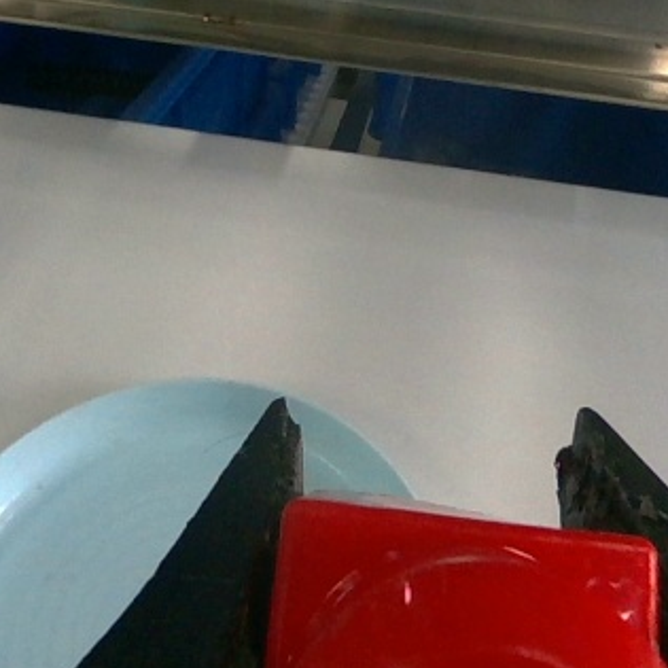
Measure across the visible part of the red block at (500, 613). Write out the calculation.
Physical size ≈ 3.1 cm
Edge pixels: (270, 613), (658, 613)
Apparent size = 658 − 270 = 388 px
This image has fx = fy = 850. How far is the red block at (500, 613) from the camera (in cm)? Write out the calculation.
Depth = focal length × physical size / apparent size = 850 × 3.1 / 388 = 6.8 cm
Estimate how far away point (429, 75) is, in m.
0.39
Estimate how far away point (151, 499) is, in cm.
31.9
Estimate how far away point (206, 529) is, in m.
0.07
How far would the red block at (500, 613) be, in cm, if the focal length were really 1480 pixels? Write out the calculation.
Depth = focal length × physical size / apparent size = 1480 × 3.1 / 388 = 11.8 cm
